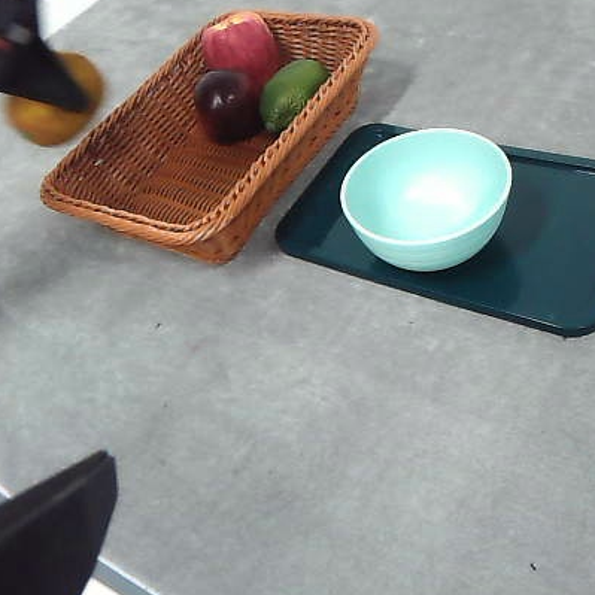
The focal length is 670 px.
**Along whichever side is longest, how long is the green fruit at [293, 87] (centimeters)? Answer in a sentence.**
Based on the photo, the length of the green fruit at [293, 87] is estimated at 6.9 cm.

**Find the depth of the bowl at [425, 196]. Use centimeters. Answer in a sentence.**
The camera is separated from the bowl at [425, 196] by 52.1 cm.

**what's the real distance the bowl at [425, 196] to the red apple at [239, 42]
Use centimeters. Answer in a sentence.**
Between the bowl at [425, 196] and the red apple at [239, 42], the distance is 24.5 cm.

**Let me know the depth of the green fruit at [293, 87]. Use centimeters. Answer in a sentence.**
The distance between the lens and the green fruit at [293, 87] is 57.8 cm.

